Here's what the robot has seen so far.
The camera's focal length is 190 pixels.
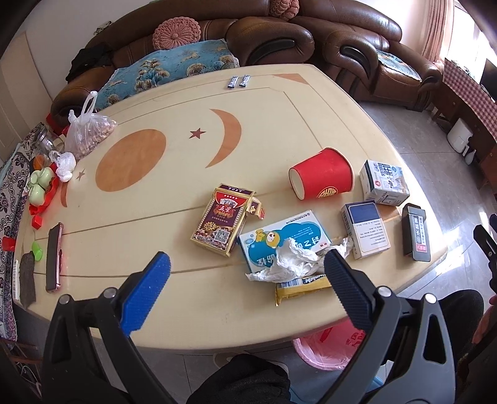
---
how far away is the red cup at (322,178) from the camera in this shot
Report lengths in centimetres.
The camera is 25.9 cm from the red cup at (322,178).
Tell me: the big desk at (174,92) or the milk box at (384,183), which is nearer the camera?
Pretty sure it's the milk box.
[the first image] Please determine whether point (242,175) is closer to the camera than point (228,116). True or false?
true
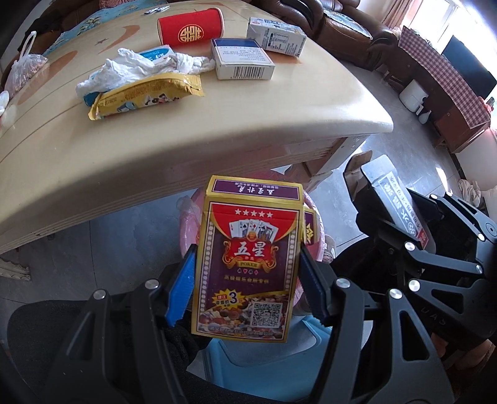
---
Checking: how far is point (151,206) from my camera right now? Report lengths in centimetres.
The camera is 57.5 cm from point (151,206).
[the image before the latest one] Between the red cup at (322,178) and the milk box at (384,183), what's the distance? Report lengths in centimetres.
It comes to 12.0 cm.
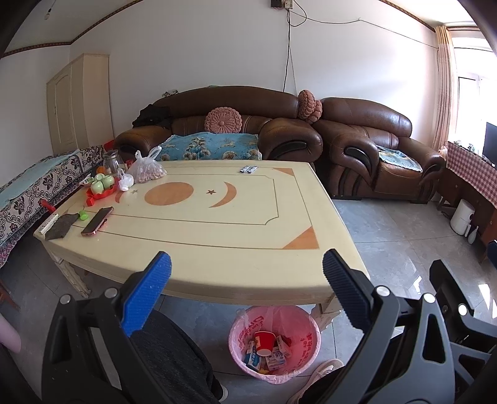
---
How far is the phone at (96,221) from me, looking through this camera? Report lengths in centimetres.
Estimated at 52.1 cm.
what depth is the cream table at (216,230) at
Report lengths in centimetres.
It's 53.8 cm away.
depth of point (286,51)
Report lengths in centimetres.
Depth: 167.5 cm.
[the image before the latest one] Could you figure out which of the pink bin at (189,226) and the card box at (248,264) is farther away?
The pink bin, I'd say.
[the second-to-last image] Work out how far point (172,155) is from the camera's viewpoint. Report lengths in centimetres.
Looks like 14.3 cm.
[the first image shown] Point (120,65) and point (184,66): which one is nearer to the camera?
Pretty sure it's point (184,66).
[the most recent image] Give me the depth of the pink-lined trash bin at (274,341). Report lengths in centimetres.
Its depth is about 56.2 cm.
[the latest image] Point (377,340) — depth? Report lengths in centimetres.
About 4.4 cm.
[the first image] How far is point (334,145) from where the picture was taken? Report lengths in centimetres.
36.0 cm, roughly.
